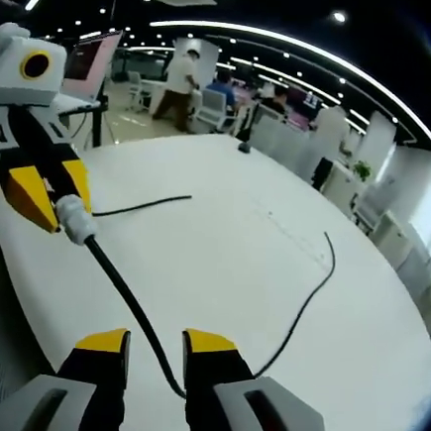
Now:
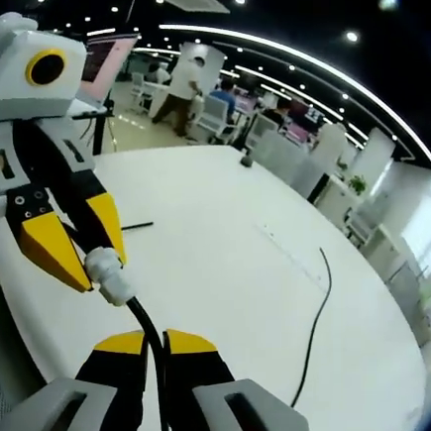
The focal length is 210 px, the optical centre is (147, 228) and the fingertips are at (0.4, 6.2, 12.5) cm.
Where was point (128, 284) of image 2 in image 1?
[88, 220]
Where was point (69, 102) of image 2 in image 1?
[54, 93]
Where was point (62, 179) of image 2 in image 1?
[45, 148]
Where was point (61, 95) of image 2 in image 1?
[47, 87]
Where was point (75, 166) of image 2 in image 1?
[56, 140]
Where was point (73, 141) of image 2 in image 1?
[56, 124]
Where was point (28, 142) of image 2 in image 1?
[20, 121]
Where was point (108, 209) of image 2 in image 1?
[78, 170]
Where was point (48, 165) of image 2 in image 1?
[34, 138]
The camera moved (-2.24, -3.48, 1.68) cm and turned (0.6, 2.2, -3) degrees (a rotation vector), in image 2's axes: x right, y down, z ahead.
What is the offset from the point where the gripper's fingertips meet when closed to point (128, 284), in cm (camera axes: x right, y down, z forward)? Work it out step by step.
Same point in image 1: (88, 220)
Lens distortion: small
With the camera's turn undone = (88, 220) rotated by (-0.6, -2.2, 3) degrees = (80, 219)
Disparity in y = 219 - 284 = -65 px
Pixels from centre = 219 - 228 = -9 px
Depth = (focal length * move down - pixels from centre * move ahead) / disparity = (210 * (-3.48) - (-9) * 1.68) / (-65) = (-730.8 - (-15.12)) / (-65) = -715.68 / (-65) = 11.0 cm
Right of the camera = (x - centre x) * depth / focal length = (128 - 147) * 11.0 / 210 = -1.0 cm
Down from the camera = (y - centre y) * depth / focal length = (284 - 228) * 11.0 / 210 = 2.9 cm
Offset = (right, down, depth) - fingertips = (-1.0, 2.9, 11.0) - (0.4, 6.2, 12.5) = (-1.4, -3.3, -1.5) cm
If I closed now, would that point be between the fingertips? no
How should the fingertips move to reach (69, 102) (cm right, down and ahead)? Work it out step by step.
Same point in image 1: (54, 93)
Lens distortion: too large to triangulate
Depth by eye ≈ 14.8 cm
Right of the camera ≈ -6.7 cm
Down from the camera ≈ -10.9 cm
Offset = (right, down, depth) - fingertips = (-6.7, -10.9, 14.8) - (0.4, 6.2, 12.5) = (-7.1, -17.1, 2.3) cm
If I closed now, would that point be between the fingertips? no
